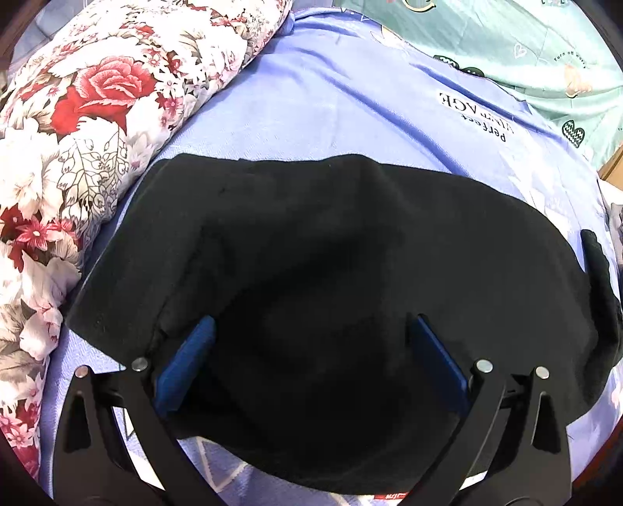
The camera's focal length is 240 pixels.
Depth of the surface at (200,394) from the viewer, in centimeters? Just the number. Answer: 8.7
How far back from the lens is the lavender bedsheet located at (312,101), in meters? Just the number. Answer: 0.227
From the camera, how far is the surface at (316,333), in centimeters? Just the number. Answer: 10.4
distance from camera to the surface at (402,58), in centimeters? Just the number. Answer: 30.0
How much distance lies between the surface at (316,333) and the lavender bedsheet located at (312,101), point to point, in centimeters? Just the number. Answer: 23.3
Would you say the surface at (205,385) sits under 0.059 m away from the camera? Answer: Nope
